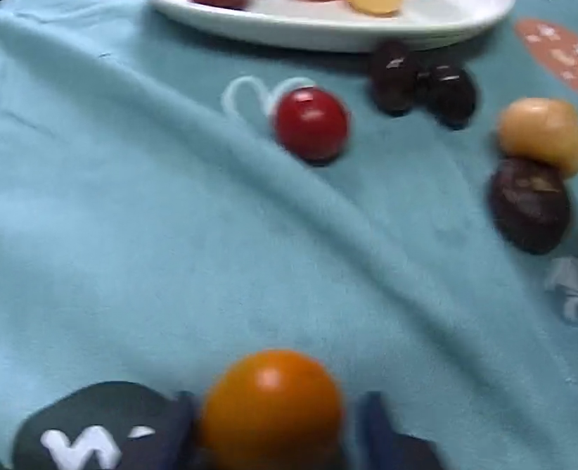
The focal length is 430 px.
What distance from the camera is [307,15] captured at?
0.235 m

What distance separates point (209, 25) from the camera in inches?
7.76

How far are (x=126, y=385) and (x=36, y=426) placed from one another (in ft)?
0.118

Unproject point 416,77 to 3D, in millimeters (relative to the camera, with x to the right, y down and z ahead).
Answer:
(59, -75, 187)

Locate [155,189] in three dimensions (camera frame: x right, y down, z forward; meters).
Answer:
(-0.054, -0.019, 0.171)

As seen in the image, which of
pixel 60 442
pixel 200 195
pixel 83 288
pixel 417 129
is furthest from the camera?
pixel 417 129

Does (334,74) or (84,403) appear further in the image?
(334,74)

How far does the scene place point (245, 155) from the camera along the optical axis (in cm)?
17.3

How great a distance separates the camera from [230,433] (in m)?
0.099

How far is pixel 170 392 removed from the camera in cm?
12.9

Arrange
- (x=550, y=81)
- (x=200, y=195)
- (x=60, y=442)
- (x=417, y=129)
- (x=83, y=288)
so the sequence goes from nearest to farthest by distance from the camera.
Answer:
(x=60, y=442) < (x=83, y=288) < (x=200, y=195) < (x=417, y=129) < (x=550, y=81)

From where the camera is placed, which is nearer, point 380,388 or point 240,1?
point 380,388

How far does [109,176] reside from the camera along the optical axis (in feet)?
0.575

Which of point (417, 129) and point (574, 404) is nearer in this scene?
point (574, 404)

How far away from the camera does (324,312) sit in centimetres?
14.6

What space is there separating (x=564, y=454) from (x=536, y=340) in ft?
0.148

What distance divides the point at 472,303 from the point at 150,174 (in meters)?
0.139

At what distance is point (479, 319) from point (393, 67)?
11.4cm

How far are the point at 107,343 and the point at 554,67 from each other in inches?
11.81

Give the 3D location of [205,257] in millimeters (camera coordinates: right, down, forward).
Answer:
(-30, 8, 156)

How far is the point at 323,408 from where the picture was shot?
0.101 m

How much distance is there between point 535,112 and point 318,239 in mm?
109

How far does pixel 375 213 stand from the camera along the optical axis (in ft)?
0.551
